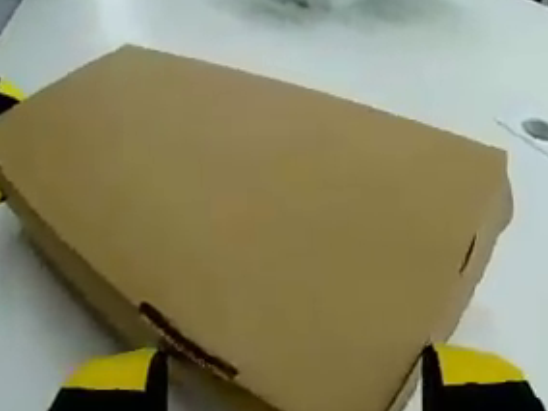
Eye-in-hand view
What's the camera depth reading for the shoe box @ (251, 228) (metres)? Number only.
0.144
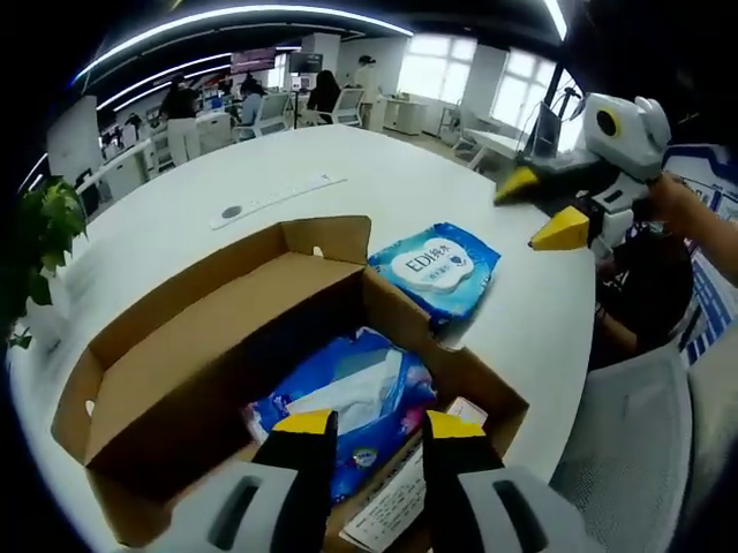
What's the camera depth reading for the thin white strip @ (277, 198) (metres)? Number only.
0.394
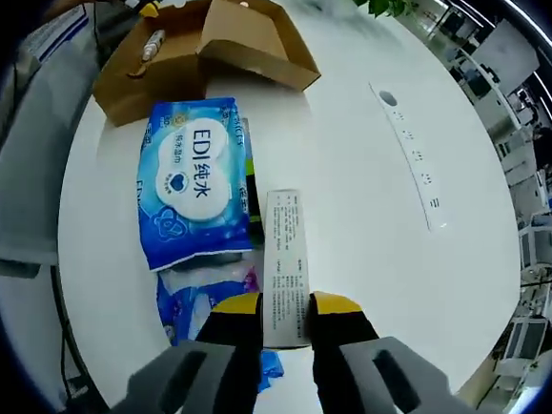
What's the camera depth reading for the clamped white carton @ (286, 267) (metres)? Number only.
0.114
